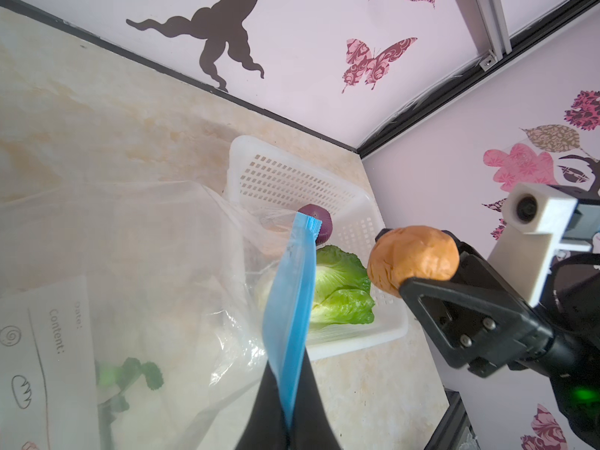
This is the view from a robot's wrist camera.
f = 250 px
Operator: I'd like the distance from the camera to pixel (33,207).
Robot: Roughly 23.2 cm.
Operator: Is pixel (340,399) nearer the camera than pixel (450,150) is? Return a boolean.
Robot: True
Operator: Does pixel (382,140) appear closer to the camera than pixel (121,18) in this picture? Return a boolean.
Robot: False
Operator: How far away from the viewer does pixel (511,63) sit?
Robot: Depth: 64.6 cm.
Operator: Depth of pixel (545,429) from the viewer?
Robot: Around 61.7 cm.
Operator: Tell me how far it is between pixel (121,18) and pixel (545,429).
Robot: It's about 112.4 cm.
